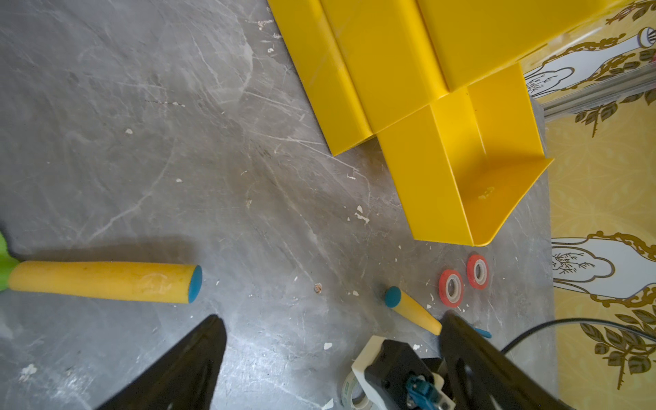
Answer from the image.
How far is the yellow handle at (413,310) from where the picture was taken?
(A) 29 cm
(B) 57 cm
A
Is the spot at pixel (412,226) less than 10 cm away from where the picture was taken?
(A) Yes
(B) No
B
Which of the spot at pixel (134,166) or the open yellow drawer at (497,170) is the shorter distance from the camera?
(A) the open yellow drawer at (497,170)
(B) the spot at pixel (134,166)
B
